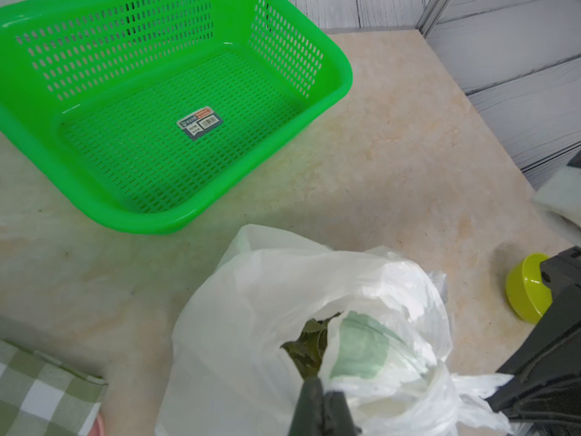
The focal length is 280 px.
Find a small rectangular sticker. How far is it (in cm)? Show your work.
Location: (203, 120)
Endpoints: (184, 132), (215, 112)
Apparent size = √((215 − 184)² + (132 − 112)²) = 37 px
Actual size ≈ 5.2 cm
Distance from the camera = focal length × actual size / apparent size = 280 × 5.2 / 37 = 39.4 cm
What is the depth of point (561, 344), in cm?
14.8
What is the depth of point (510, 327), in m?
0.435
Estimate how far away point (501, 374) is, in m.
0.161
